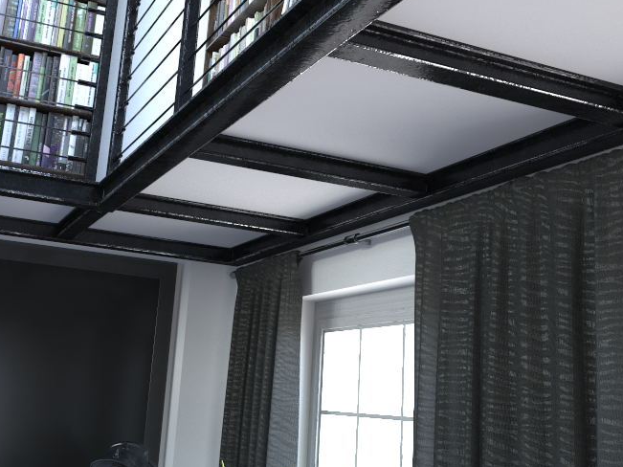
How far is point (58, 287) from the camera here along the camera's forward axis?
161 inches

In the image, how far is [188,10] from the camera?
246 centimetres

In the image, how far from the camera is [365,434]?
3.33 metres

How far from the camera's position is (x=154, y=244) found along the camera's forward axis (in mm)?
4166

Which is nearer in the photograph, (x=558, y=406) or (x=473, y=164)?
(x=558, y=406)

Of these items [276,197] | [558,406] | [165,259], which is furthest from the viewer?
[165,259]

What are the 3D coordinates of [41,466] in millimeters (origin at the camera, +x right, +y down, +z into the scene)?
(-1247, 1074, 3943)

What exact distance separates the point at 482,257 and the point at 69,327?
2376 millimetres

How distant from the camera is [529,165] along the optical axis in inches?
92.1

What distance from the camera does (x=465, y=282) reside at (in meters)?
2.49

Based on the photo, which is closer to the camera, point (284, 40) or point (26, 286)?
point (284, 40)

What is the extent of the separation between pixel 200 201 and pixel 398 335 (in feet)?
3.01

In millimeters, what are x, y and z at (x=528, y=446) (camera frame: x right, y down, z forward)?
(520, 509, 2114)

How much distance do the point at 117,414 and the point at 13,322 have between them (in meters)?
0.67

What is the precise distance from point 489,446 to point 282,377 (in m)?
1.37

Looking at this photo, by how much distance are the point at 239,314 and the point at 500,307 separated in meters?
1.86

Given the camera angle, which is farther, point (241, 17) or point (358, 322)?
point (241, 17)

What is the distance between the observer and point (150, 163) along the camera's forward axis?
2.53m

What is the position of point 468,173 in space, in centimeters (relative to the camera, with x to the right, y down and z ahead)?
(48, -18, 261)

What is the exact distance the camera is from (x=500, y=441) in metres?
2.24

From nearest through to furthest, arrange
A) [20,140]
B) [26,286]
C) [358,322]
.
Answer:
1. [358,322]
2. [20,140]
3. [26,286]

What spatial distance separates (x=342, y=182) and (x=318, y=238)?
0.89m

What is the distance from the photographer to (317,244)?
3.60 m
